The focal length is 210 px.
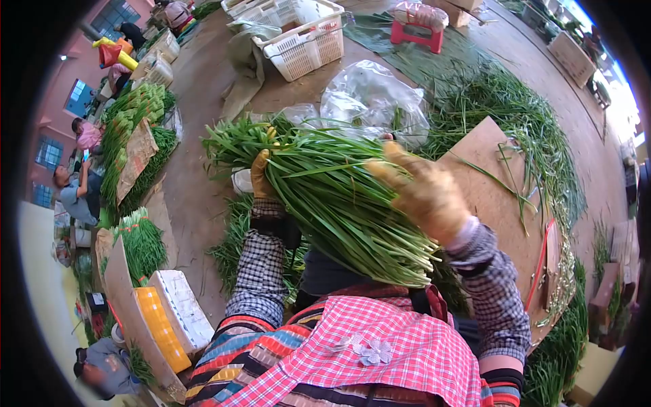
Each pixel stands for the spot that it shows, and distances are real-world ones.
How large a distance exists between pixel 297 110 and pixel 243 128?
2.122ft

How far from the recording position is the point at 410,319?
9.72 inches

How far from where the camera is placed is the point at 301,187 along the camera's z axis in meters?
0.342

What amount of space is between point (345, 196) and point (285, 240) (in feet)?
0.516

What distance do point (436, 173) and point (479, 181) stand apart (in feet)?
1.040

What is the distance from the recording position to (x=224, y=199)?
1.015 m

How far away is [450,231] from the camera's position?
0.249 metres

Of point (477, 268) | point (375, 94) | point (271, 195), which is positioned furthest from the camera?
point (375, 94)

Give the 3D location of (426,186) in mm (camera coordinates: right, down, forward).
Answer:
(116, -33, 250)

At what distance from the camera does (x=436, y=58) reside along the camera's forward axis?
0.963m

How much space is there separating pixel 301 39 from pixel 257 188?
89.4 centimetres

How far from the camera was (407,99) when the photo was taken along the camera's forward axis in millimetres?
812

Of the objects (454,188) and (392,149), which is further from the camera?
(392,149)

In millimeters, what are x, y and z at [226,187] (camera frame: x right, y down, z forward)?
(-607, -137, 1033)

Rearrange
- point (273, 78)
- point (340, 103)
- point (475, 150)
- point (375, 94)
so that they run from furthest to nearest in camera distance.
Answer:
point (273, 78), point (375, 94), point (340, 103), point (475, 150)

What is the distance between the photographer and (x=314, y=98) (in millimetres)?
1015

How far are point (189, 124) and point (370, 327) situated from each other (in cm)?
179.8

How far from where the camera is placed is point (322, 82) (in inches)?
40.58

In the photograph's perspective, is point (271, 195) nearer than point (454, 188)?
No

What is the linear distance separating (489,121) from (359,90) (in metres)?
0.711

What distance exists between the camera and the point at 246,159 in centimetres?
36.3

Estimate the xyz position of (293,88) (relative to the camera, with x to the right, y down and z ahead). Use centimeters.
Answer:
(-25.0, -71.6, 104.4)

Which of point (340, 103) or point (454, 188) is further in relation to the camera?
point (340, 103)
